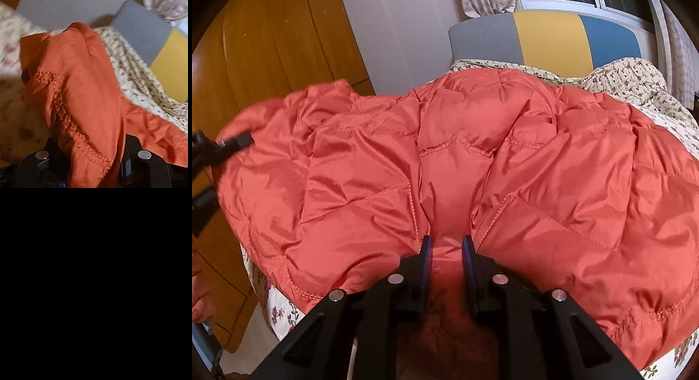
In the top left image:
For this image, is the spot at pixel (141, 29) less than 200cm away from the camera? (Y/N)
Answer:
Y.
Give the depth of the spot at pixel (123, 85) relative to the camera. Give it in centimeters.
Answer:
In this image, the depth of the spot at pixel (123, 85) is roughly 76.9cm.
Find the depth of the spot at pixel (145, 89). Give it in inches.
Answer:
The distance between the lens and the spot at pixel (145, 89) is 42.4in.
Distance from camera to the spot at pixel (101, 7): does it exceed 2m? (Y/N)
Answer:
N.
